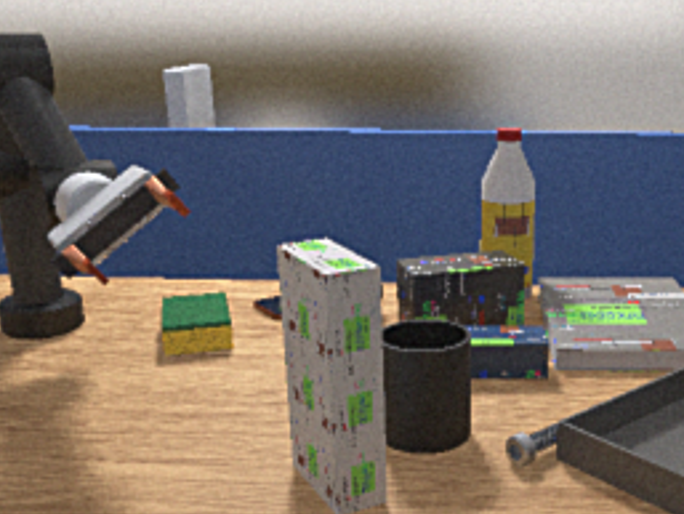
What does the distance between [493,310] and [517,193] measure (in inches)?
6.02

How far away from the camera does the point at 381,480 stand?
2.003ft

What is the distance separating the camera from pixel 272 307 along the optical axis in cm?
103.9

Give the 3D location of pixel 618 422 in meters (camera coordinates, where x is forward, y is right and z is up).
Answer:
(0.699, 0.229, -0.137)

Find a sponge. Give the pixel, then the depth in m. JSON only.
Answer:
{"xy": [195, 323], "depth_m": 0.920}

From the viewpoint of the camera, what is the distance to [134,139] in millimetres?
1455

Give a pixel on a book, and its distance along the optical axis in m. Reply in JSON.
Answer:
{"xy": [626, 326], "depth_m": 0.884}

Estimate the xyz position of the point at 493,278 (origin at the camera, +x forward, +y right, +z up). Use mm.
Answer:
(939, 164, -23)

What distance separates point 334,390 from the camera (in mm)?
579

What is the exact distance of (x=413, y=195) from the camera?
4.559 ft

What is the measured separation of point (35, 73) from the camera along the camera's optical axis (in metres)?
0.918

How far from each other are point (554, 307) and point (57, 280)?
0.545 m

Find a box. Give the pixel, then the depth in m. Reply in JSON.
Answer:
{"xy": [334, 371], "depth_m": 0.576}

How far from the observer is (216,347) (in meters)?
0.929

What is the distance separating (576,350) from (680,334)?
119 mm

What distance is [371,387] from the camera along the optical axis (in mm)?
590
